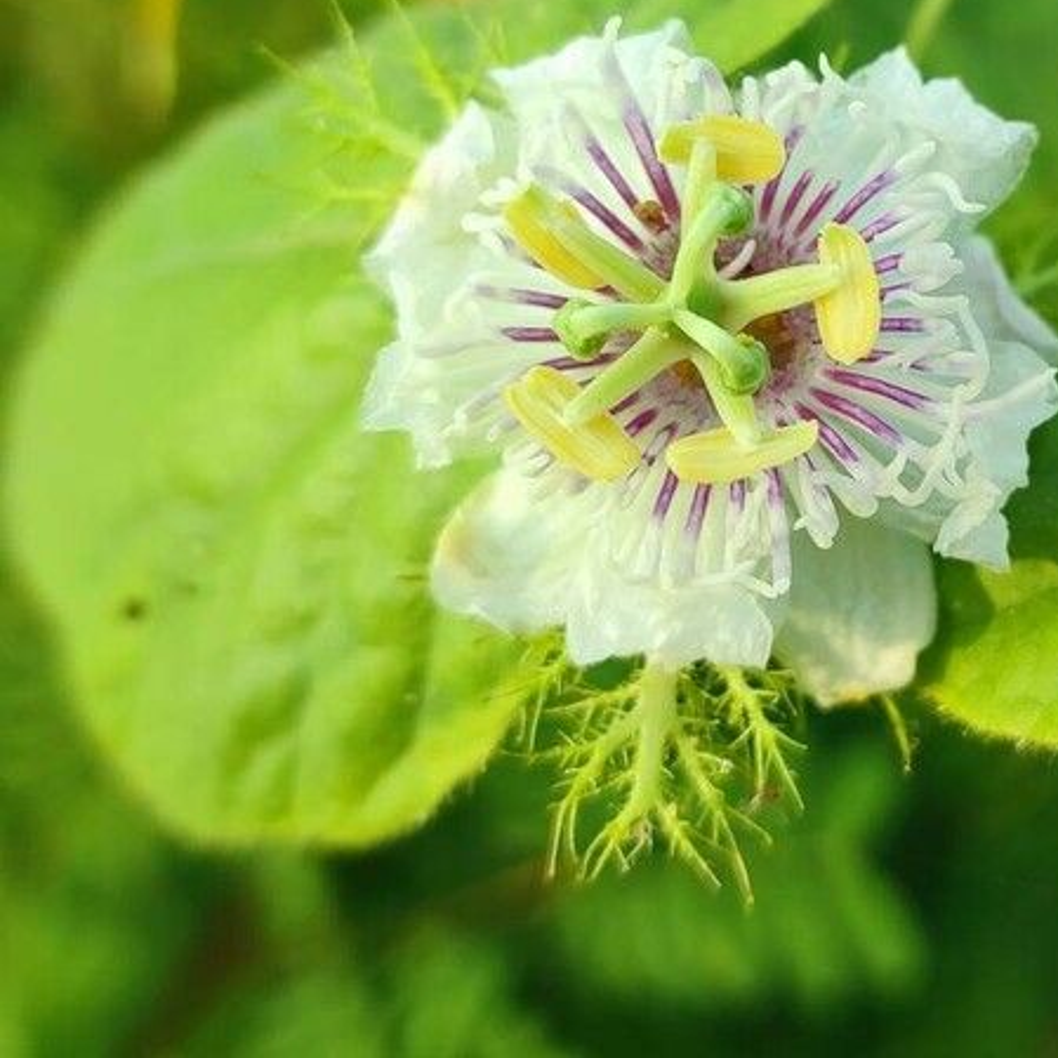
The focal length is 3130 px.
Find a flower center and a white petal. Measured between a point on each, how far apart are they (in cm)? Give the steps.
Flower center: at (689, 314), depth ≈ 17.6 cm
White petal: at (437, 222), depth ≈ 18.6 cm
Gap in the image plane ≈ 1.6 cm
Depth gap = 18.6 − 17.6 = 1.0 cm
Total distance = √(gap in the image plane² + depth gap²) = √(1.6² + 1.0²) = 1.9 cm
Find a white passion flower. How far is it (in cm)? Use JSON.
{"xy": [715, 356], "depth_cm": 17.5}
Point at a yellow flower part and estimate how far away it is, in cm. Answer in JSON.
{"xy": [736, 455], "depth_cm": 17.5}
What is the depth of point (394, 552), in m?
0.206
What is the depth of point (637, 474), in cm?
18.2
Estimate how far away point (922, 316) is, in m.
0.180
